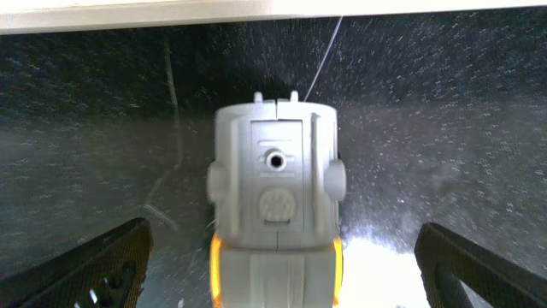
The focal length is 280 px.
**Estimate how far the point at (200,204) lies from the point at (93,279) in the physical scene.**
0.088 meters.

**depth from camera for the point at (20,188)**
0.158 meters.

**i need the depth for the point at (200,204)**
0.158 meters.

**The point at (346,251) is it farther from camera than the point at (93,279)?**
Yes.

